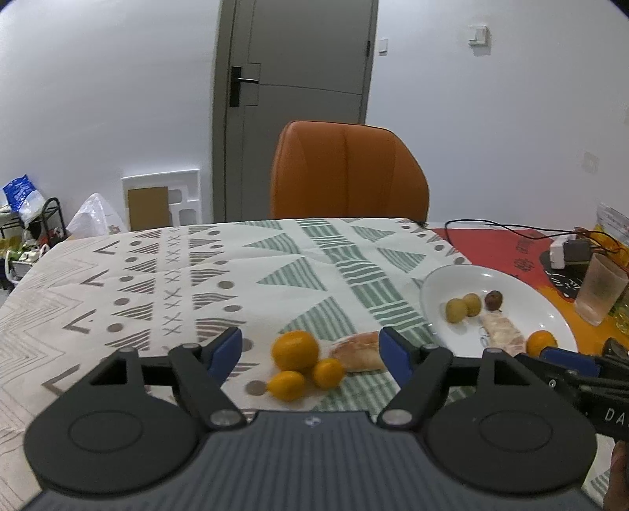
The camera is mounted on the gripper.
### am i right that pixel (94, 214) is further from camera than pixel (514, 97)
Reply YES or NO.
YES

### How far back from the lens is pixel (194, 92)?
4.1 feet

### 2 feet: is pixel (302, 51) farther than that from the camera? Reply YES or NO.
YES

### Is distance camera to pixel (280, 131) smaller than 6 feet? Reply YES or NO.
YES

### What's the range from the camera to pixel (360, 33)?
4.3 feet

